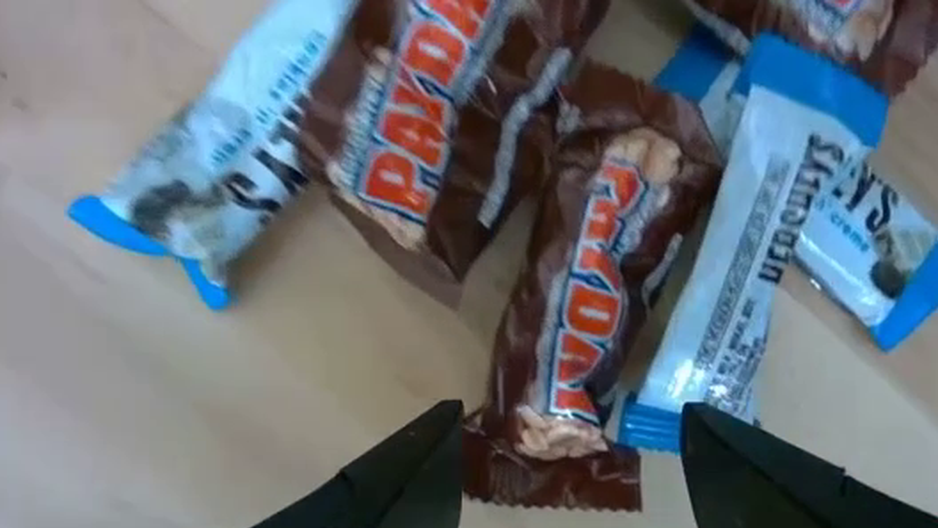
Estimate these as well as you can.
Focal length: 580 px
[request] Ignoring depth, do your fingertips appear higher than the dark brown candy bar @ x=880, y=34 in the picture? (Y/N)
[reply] N.
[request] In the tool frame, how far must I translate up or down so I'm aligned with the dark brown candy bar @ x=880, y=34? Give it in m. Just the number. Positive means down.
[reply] -0.072
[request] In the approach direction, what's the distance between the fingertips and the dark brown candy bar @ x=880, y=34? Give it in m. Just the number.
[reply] 0.036
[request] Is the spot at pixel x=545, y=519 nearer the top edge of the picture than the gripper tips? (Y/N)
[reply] N.
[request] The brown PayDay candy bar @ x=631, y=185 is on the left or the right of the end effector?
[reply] right
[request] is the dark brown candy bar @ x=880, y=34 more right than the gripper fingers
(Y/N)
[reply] Y.
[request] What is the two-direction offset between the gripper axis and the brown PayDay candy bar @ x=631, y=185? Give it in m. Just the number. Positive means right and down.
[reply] (0.012, -0.042)
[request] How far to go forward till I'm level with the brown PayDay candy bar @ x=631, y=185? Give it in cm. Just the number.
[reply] 2.7
